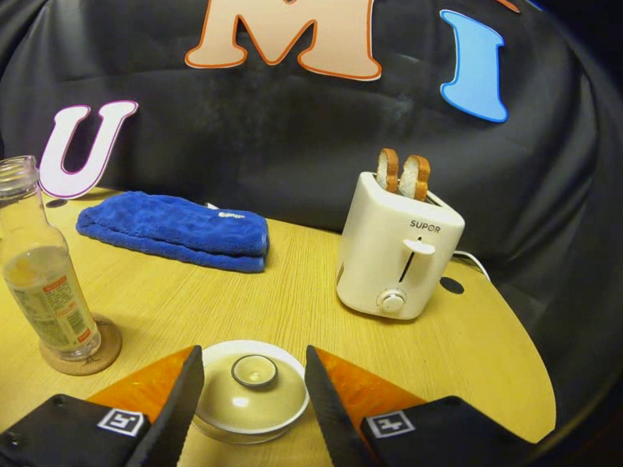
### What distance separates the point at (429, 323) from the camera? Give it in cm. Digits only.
33.4

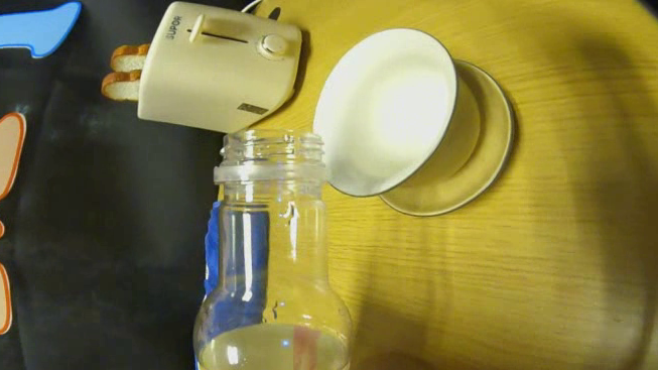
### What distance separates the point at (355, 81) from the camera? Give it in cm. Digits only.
15.8

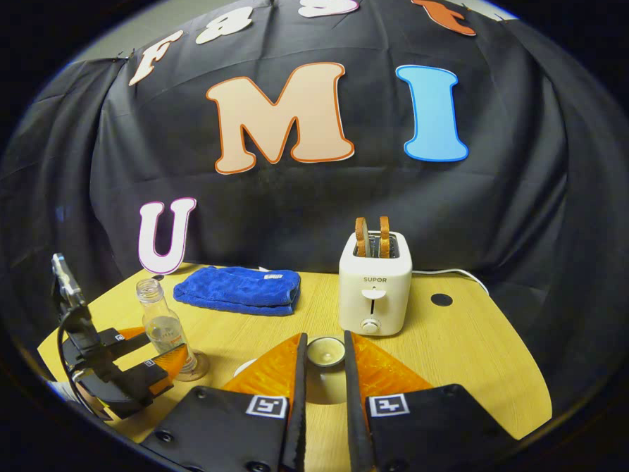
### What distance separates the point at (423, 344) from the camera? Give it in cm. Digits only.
33.2

